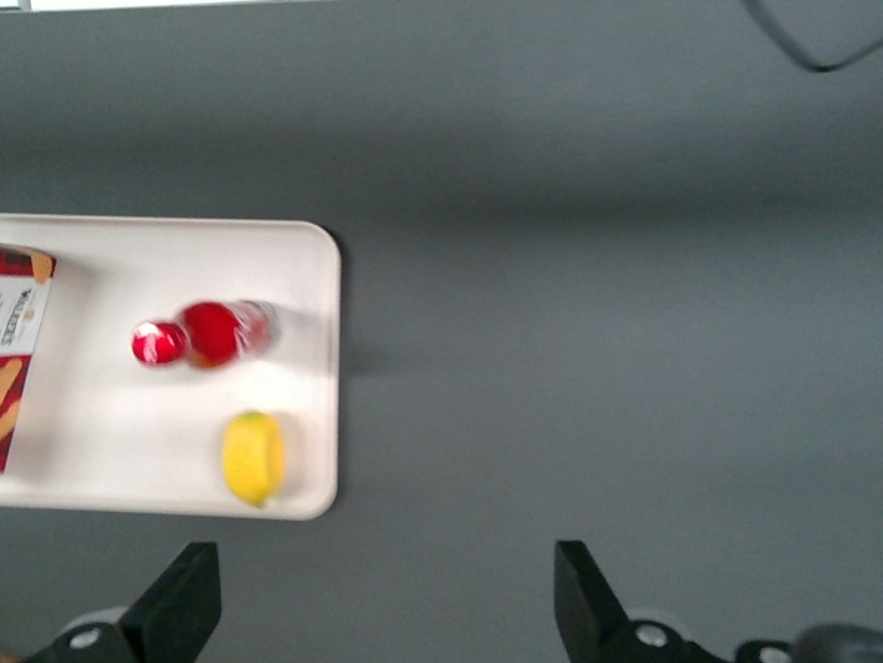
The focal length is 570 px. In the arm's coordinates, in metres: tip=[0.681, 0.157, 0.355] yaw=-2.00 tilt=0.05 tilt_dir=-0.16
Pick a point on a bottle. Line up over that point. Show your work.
Bottle: pixel (210, 333)
Where the gripper would land: (413, 382)
Gap right in the picture ≈ -0.136 m
Gap up in the picture ≈ 0.053 m
Picture right, in the arm's axes = (cos(yaw), sin(yaw)) = (cos(-2.00), sin(-2.00)) = (-0.416, -0.909)
Picture up, in the arm's axes = (-sin(yaw), cos(yaw)) = (0.909, -0.416)
Move = gap right * picture right + gap up * picture up = -0.136 * (-0.416, -0.909) + 0.053 * (0.909, -0.416) = (0.105, 0.102) m
Goal = tip + move = (0.681, 0.157) + (0.105, 0.102) = (0.786, 0.259) m
Length of the move = sqrt(0.105^2 + 0.102^2) = 0.146 m
Lined up to begin with (within 0.02 m)? 0.146 >= 0.02, so no
